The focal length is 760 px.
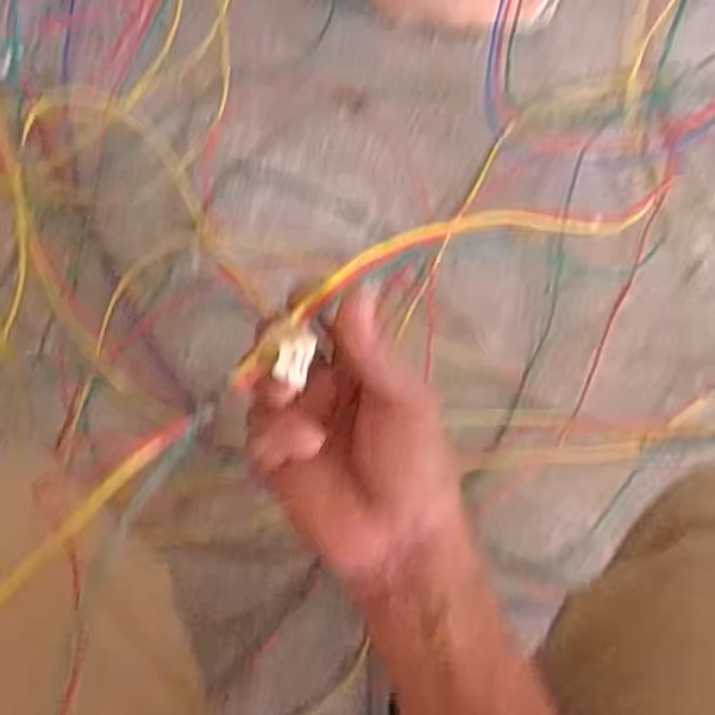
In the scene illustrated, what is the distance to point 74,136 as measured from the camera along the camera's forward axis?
2.406 feet

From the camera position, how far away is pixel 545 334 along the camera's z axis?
2.623 ft

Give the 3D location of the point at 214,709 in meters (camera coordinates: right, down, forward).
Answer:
(-0.141, 0.348, 0.742)

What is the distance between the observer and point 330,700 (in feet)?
2.41

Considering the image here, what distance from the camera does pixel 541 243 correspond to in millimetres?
800

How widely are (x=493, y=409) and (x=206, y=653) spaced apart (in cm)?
37.9

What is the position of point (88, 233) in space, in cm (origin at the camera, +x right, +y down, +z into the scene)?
(-26.1, -12.0, 72.3)

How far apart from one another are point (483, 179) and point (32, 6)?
481 mm

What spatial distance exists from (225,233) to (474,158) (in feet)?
0.88

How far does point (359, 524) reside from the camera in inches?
13.86

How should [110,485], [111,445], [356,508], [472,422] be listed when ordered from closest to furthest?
[110,485] < [356,508] < [111,445] < [472,422]

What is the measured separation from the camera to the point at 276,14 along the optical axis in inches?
30.96

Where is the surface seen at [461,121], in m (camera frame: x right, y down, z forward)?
(0.106, -0.244, 0.802)

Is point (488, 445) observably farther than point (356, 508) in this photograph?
Yes

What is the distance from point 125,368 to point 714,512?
1.711 feet

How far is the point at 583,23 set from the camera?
0.83m

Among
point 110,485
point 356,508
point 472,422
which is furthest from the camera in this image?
point 472,422

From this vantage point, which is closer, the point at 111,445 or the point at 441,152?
the point at 111,445

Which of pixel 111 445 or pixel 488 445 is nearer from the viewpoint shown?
pixel 111 445

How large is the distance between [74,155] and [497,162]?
432 mm

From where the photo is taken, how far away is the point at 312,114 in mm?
787

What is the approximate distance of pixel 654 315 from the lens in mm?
829

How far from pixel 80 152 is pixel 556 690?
63.0cm
